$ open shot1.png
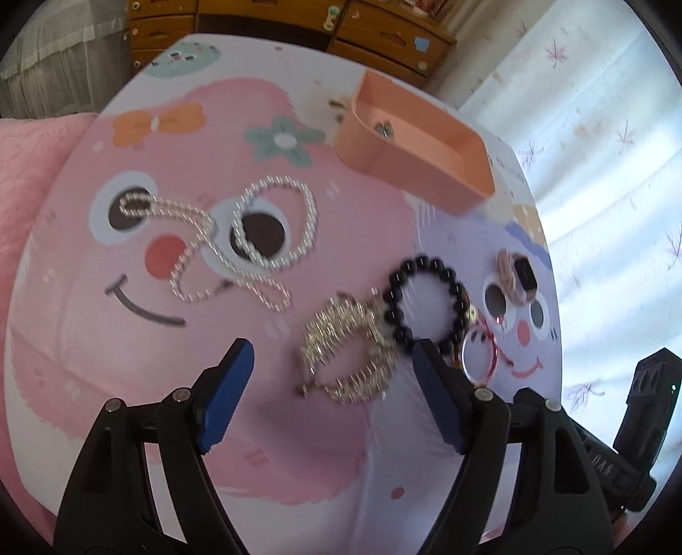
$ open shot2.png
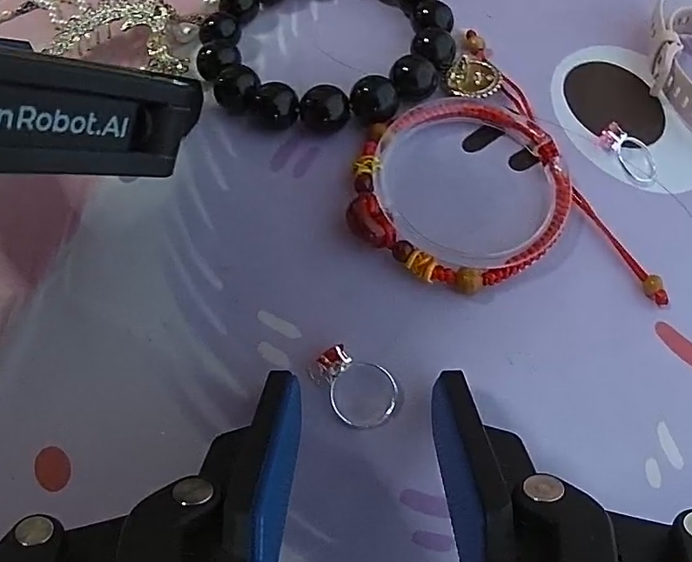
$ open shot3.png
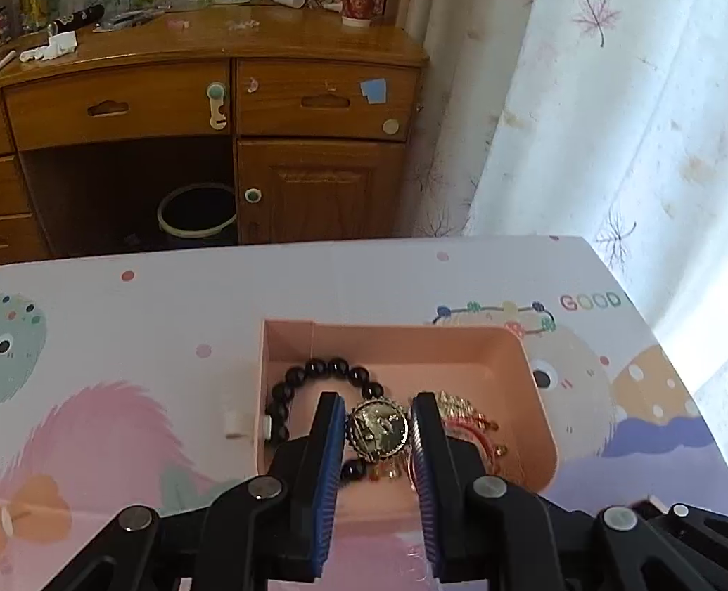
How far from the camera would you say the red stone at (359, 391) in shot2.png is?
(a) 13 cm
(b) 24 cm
(a)
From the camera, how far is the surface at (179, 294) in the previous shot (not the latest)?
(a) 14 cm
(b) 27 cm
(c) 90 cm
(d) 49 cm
(a)
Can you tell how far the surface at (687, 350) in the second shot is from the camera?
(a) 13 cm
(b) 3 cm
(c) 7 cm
(a)
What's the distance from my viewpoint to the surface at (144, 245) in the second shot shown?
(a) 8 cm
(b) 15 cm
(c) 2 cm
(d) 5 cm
(b)
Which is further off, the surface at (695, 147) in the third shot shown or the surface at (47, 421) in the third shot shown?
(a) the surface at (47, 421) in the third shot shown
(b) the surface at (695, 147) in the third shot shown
(b)
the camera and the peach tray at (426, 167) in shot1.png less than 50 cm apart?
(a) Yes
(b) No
(a)
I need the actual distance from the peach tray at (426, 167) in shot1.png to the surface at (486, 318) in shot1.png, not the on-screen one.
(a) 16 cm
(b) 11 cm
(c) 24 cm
(a)
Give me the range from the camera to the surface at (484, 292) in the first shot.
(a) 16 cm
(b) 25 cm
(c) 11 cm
(b)
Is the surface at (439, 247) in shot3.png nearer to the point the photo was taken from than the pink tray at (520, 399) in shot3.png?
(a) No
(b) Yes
(a)
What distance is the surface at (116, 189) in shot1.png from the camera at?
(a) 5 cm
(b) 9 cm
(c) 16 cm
(c)
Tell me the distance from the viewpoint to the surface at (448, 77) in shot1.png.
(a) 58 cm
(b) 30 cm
(a)
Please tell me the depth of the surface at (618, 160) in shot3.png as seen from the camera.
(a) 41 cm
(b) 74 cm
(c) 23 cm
(a)
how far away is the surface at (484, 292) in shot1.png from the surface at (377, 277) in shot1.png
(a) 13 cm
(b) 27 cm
(a)
